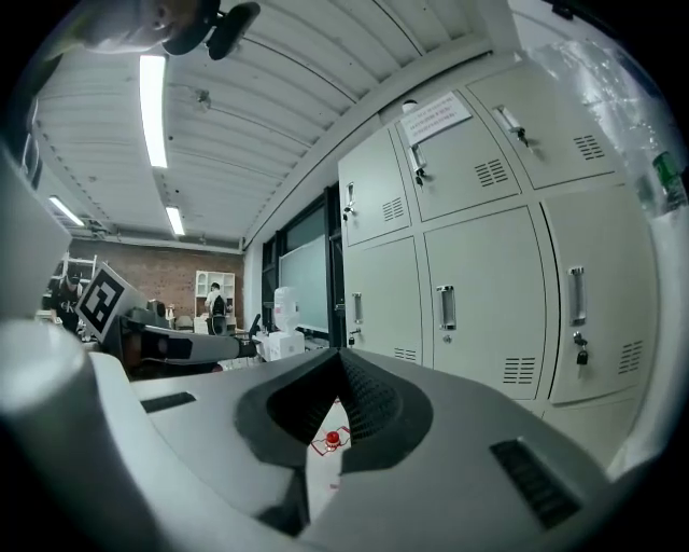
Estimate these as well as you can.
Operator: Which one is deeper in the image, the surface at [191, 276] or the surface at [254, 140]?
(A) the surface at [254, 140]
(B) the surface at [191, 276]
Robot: B
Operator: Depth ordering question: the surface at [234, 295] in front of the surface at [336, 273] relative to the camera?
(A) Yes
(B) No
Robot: B
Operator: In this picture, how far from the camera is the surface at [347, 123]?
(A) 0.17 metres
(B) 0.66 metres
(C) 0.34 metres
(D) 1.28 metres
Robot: D
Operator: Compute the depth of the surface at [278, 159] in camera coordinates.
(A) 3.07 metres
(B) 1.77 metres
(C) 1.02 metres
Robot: B
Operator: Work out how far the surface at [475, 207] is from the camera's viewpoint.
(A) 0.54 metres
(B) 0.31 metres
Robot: B
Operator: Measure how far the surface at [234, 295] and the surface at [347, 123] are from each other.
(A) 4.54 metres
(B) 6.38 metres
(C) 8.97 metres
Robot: A
